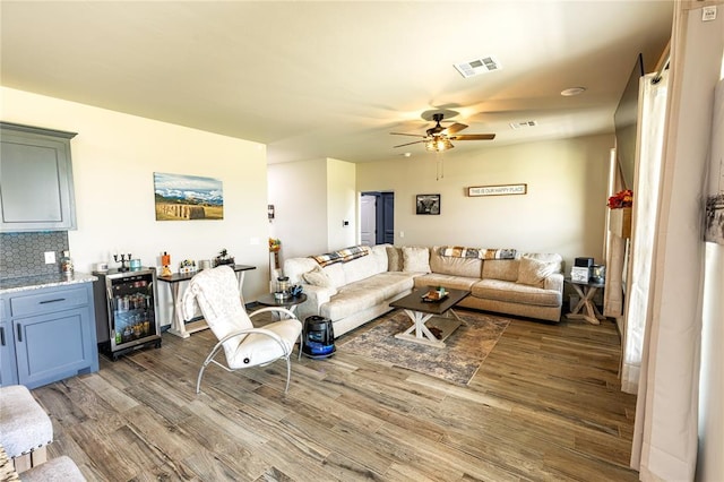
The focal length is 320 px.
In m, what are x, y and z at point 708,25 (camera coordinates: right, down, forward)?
(1.29, -0.80, 1.21)

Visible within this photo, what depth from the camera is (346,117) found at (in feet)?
12.9

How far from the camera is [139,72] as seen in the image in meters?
2.72

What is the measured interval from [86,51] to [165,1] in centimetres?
104

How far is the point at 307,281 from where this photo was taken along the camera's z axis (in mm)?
4238

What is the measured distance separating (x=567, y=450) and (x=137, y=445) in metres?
2.77

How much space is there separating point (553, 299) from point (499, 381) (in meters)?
2.03

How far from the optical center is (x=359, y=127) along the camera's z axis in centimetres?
436

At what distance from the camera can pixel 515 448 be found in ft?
6.81

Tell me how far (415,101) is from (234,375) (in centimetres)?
326

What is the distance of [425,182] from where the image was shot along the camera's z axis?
6.54m

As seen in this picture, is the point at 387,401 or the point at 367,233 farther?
the point at 367,233

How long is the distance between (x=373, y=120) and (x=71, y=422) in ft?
13.2

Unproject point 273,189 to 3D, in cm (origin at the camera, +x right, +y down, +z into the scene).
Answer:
(-203, -118, 742)

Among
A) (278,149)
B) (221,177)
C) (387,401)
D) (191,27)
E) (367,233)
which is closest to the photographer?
(191,27)

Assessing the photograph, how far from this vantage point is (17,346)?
2.70m

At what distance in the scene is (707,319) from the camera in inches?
51.3

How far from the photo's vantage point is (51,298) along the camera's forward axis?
2.86m

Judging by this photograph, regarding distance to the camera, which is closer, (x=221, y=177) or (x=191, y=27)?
(x=191, y=27)

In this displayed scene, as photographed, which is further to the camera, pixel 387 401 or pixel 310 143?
pixel 310 143

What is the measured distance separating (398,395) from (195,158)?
13.1ft

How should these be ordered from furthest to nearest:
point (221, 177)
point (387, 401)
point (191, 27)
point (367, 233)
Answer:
point (367, 233), point (221, 177), point (387, 401), point (191, 27)

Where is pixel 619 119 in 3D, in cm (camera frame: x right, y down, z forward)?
(265, -125, 334)
